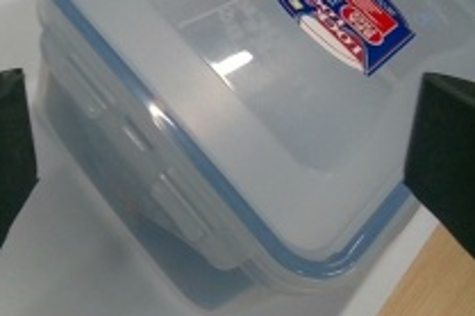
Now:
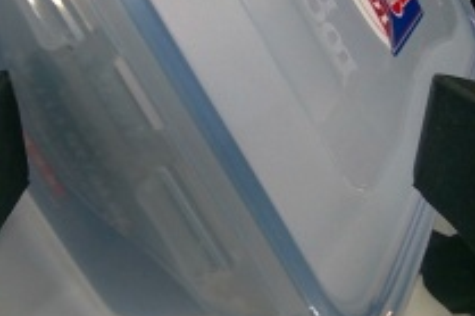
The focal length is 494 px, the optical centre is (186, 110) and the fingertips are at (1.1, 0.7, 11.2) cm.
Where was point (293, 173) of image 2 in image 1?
[258, 166]
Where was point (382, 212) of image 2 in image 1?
[348, 187]
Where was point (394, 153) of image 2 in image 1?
[364, 146]
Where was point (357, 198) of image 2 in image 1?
[320, 179]
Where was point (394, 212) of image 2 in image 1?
[362, 187]
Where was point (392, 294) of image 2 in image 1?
[359, 246]
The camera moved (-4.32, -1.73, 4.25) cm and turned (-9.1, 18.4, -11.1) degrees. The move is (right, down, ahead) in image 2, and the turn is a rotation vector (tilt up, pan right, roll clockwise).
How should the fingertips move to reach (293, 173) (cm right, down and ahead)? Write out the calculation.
In image 1: (258, 166)
Lens distortion: small
Without the rotation = (258, 166) rotated by (9.1, -18.4, 11.1) degrees = (94, 85)
Shift in x = 94 − 293 = -199 px
Pixels from centre = 94 − 186 = -92 px
Depth = (focal length × move right − pixels from centre × move ahead) / shift = (494 × (-4.32) − (-92) × 4.25) / (-199) = (-2134.08 − (-391)) / (-199) = -1743.08 / (-199) = 8.8 cm
Right of the camera = (x − centre x) × depth / focal length = (293 − 186) × 8.8 / 494 = 1.9 cm
Down from the camera = (y − centre y) × depth / focal length = (173 − 110) × 8.8 / 494 = 1.1 cm
From the fingertips = (right, down, depth) − fingertips = (1.9, 1.1, 8.8) − (1.1, 0.7, 11.2) = (0.8, 0.4, -2.4) cm
If I closed now, would that point be between the fingertips? maybe
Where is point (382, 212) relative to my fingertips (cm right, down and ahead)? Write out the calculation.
In image 1: (348, 187)
Lens distortion: small
Without the rotation = (348, 187) rotated by (9.1, -18.4, 11.1) degrees = (174, 119)
Shift in x = 174 − 382 = -208 px
Pixels from centre = 174 − 186 = -12 px
Depth = (focal length × move right − pixels from centre × move ahead) / shift = (494 × (-4.32) − (-12) × 4.25) / (-208) = (-2134.08 − (-51)) / (-208) = -2083.08 / (-208) = 10.0 cm
Right of the camera = (x − centre x) × depth / focal length = (382 − 186) × 10.0 / 494 = 4.0 cm
Down from the camera = (y − centre y) × depth / focal length = (212 − 110) × 10.0 / 494 = 2.1 cm
From the fingertips = (right, down, depth) − fingertips = (4.0, 2.1, 10.0) − (1.1, 0.7, 11.2) = (2.9, 1.4, -1.2) cm
If I closed now, would that point be between the fingertips? maybe
